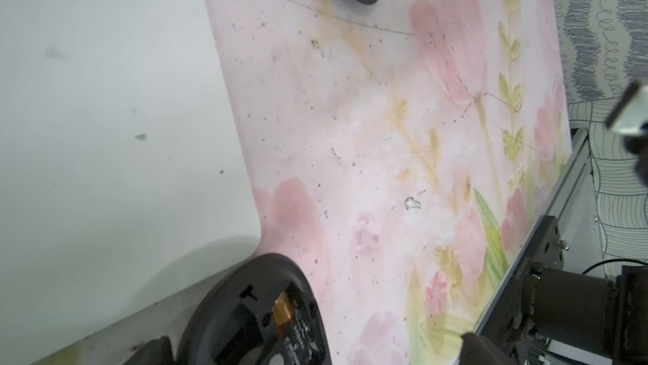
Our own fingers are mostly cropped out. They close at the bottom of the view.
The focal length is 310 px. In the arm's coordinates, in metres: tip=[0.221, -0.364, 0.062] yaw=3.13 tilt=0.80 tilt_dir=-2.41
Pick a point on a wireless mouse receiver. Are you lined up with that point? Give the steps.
Wireless mouse receiver: at (254, 359)
Where the gripper would land if lowered straight down: (283, 333)
Offset right in the image ≈ -0.013 m
Offset up in the image ≈ -0.004 m
Image right, in the arm's axes = (cos(yaw), sin(yaw)) = (cos(3.13), sin(3.13)) = (-1.000, 0.012)
Image up, in the arm's axes = (-sin(yaw), cos(yaw)) = (-0.012, -1.000)
Move = offset right · image right + offset up · image up = -0.013 · (-1.000, 0.012) + (-0.004) · (-0.012, -1.000) = (0.013, 0.004) m
Goal = tip + move = (0.221, -0.364) + (0.013, 0.004) = (0.234, -0.360) m
Distance to move = √(0.013² + 0.004²) = 0.014 m
Lined up (within 0.02 m)? 0.014 < 0.02, so yes
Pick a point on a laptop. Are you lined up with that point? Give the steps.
Laptop: at (68, 192)
Where the gripper would land if lowered straight down: (283, 333)
Offset right in the image ≈ -0.063 m
Offset up in the image ≈ 0.047 m
Image right, in the arm's axes = (cos(yaw), sin(yaw)) = (cos(3.13), sin(3.13)) = (-1.000, 0.012)
Image up, in the arm's axes = (-sin(yaw), cos(yaw)) = (-0.012, -1.000)
Move = offset right · image right + offset up · image up = -0.063 · (-1.000, 0.012) + 0.047 · (-0.012, -1.000) = (0.062, -0.048) m
Goal = tip + move = (0.221, -0.364) + (0.062, -0.048) = (0.283, -0.412) m
Distance to move = √(0.062² + (-0.048)²) = 0.078 m
Lined up (within 0.02 m)? 0.078 ≥ 0.02, so no
